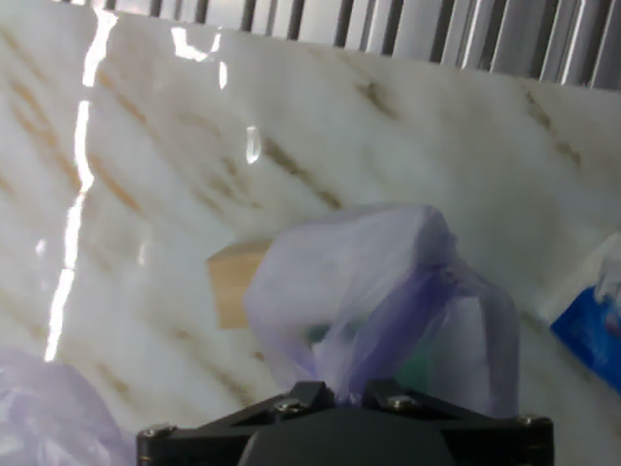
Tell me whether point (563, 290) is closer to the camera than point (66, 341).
Yes.

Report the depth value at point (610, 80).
44.3 cm.

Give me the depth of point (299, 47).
48.5 cm.

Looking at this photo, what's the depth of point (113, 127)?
52.8 cm.

